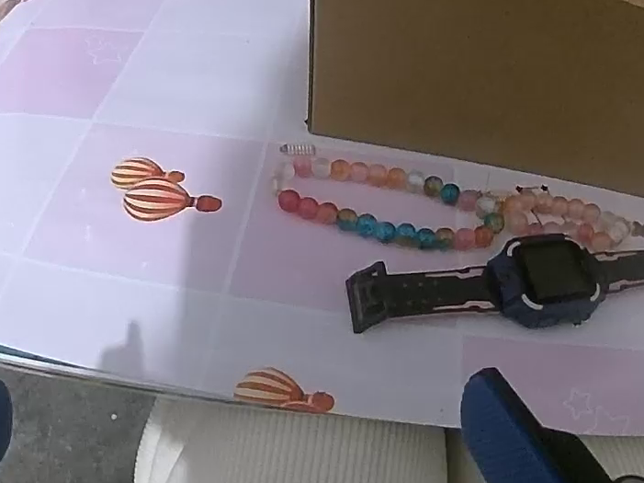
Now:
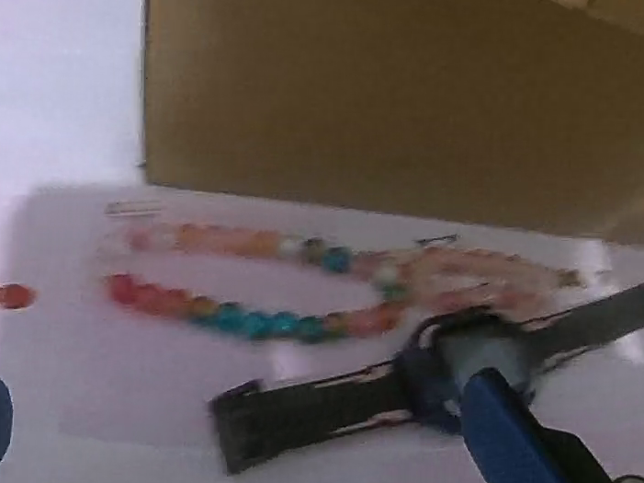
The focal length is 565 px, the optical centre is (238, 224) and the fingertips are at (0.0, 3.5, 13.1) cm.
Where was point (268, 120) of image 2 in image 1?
[401, 84]
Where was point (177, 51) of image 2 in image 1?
[335, 39]
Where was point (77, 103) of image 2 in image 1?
[255, 74]
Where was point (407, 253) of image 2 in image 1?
[505, 194]
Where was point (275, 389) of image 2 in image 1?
[394, 273]
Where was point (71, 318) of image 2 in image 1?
[246, 219]
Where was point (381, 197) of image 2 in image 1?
[487, 150]
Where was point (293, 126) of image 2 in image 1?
[420, 89]
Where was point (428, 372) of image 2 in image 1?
[511, 274]
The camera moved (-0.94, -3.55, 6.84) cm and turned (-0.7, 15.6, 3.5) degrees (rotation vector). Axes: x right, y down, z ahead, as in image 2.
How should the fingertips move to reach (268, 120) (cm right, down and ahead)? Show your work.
Same point in image 1: (401, 84)
Lens distortion: too large to triangulate
Depth by eye ≈ 19.1 cm
Right of the camera = (x - centre x) · depth / focal length = (268 - 238) · 19.1 / 565 = 1.0 cm
Down from the camera = (y - centre y) · depth / focal length = (120 - 224) · 19.1 / 565 = -3.5 cm
From the fingertips = (right, down, depth) - fingertips = (1.0, -3.5, 19.1) - (0.0, 3.5, 13.1) = (1.0, -7.0, 6.0) cm
Between the fingers? no
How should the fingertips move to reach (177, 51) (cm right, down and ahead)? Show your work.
Same point in image 1: (335, 39)
Lens distortion: too large to triangulate
Depth by eye ≈ 17.0 cm
Right of the camera ≈ -1.9 cm
Down from the camera ≈ -5.4 cm
From the fingertips = (right, down, depth) - fingertips = (-1.9, -5.4, 17.0) - (0.0, 3.5, 13.1) = (-1.9, -8.9, 3.9) cm
Between the fingers? no
